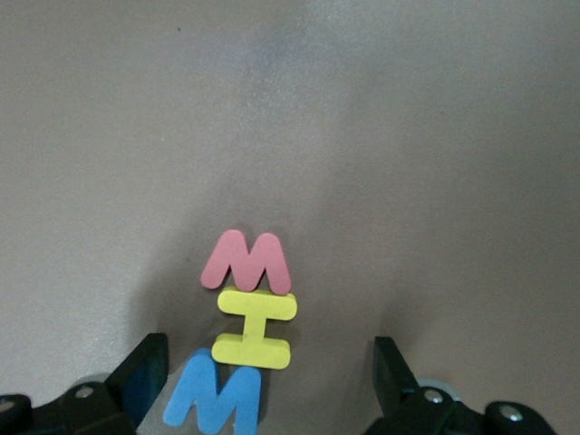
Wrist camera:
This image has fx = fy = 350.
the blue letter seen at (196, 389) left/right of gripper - left
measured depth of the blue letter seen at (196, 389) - 5.5 in
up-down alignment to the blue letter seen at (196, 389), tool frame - down: 0.1 in
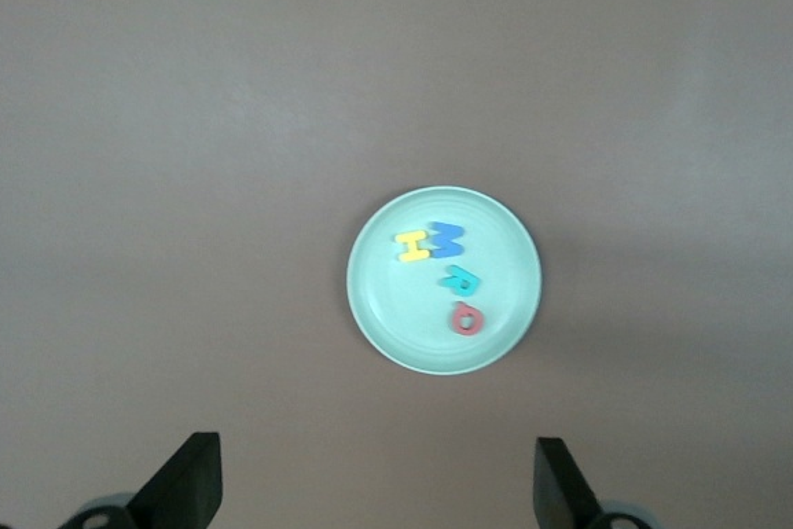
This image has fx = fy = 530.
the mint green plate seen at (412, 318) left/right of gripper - right
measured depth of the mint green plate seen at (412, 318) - 23.0 in
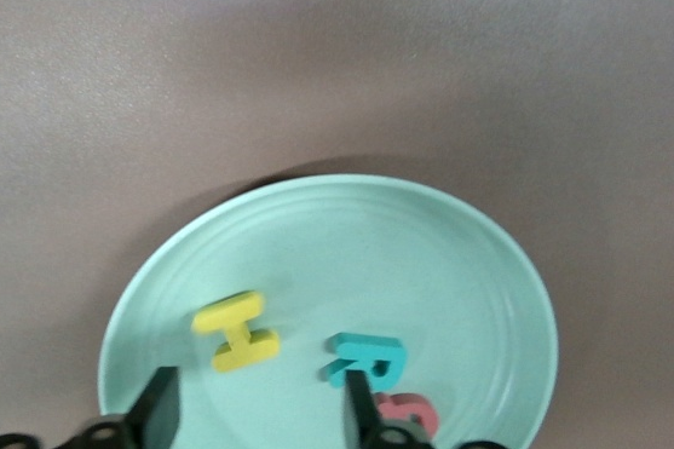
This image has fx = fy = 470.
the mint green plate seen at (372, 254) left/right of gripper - right
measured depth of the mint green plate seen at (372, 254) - 8.2 in
